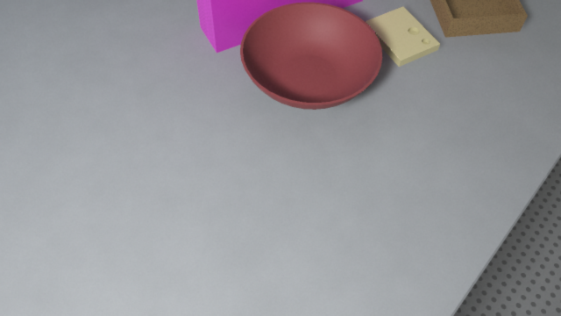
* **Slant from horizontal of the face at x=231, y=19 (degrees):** 90
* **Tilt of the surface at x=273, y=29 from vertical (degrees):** 36
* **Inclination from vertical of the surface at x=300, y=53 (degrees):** 85
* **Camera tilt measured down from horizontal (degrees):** 56
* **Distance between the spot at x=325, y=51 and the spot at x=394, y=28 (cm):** 9.4
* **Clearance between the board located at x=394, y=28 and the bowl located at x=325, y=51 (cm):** 3.7
